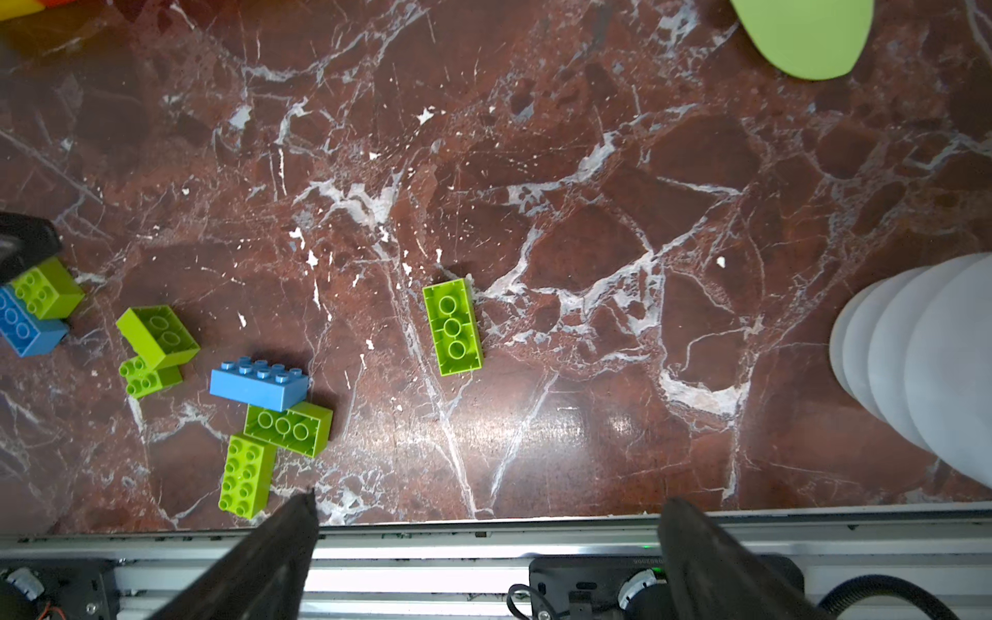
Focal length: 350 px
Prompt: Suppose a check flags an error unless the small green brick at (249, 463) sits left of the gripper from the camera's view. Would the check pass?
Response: yes

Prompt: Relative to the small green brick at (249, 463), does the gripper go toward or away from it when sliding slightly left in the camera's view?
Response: toward

